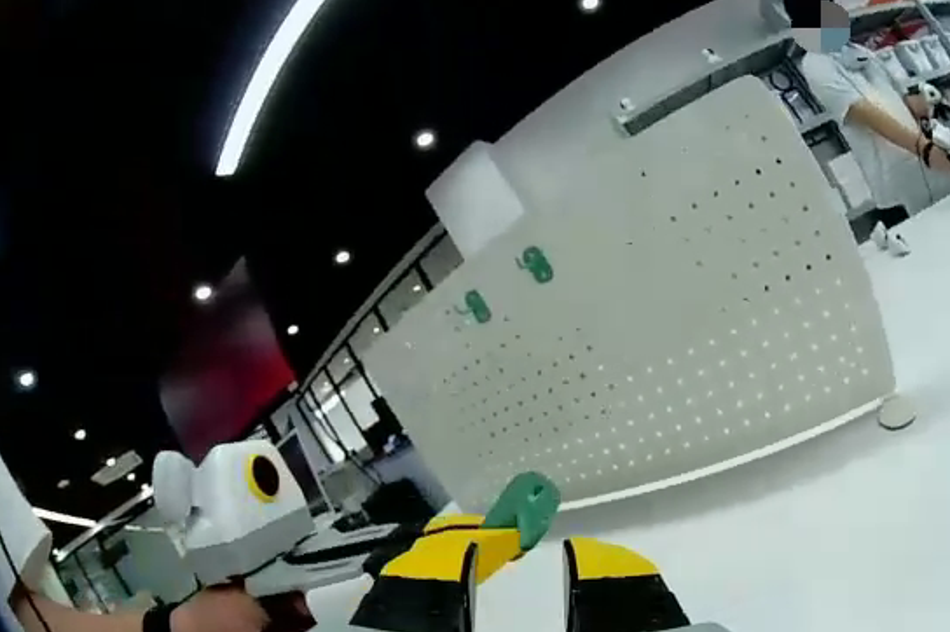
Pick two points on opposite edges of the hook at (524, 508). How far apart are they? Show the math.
True size ≈ 2.7 cm
Edges: (501, 493), (551, 526)
Apparent size = √((551 − 501)² + (526 − 493)²) = 60 px
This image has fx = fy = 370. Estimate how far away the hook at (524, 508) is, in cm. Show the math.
Depth = focal length × true size ÷ apparent size = 370 × 2.7 ÷ 60 = 16.7 cm
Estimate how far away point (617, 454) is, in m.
0.450
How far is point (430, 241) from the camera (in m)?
3.992
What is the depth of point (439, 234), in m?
3.917
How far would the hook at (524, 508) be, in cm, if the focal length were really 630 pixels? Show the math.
Depth = focal length × true size ÷ apparent size = 630 × 2.7 ÷ 60 = 28.4 cm
